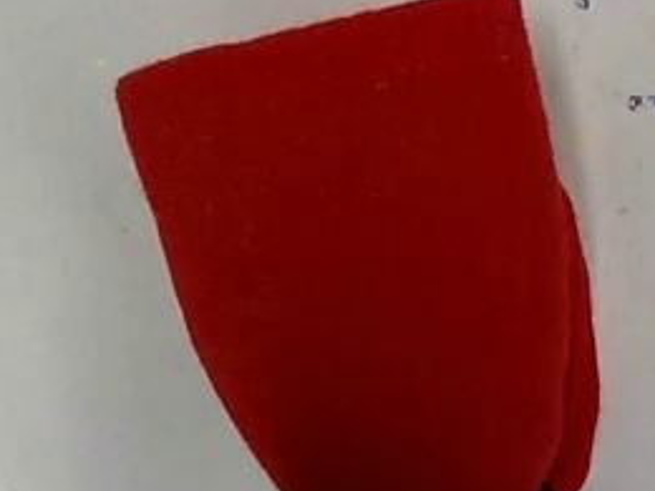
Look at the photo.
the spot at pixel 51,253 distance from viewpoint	15.1 cm
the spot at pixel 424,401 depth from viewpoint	11.0 cm
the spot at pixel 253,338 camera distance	11.0 cm
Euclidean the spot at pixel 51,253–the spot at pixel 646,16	8.9 cm
